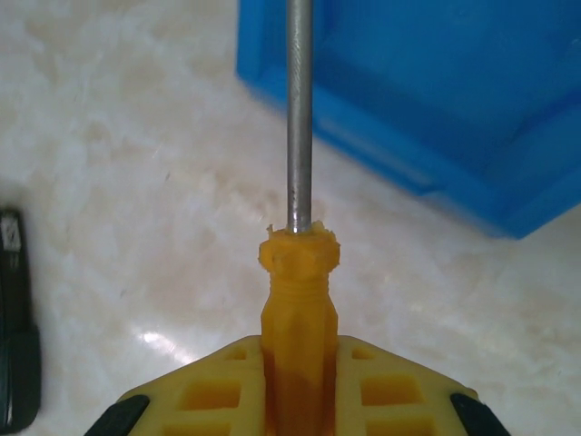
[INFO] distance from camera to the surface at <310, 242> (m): 0.073
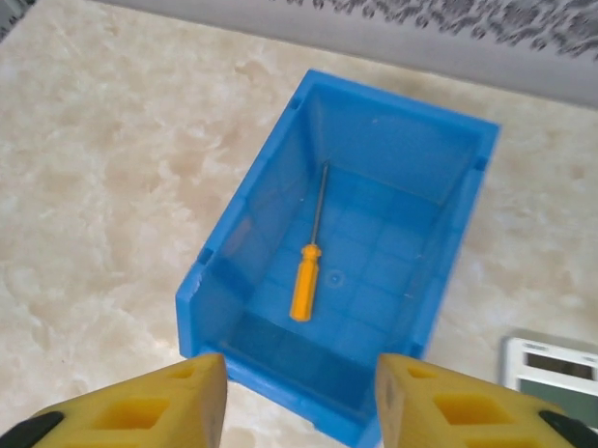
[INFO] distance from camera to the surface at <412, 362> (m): 0.083
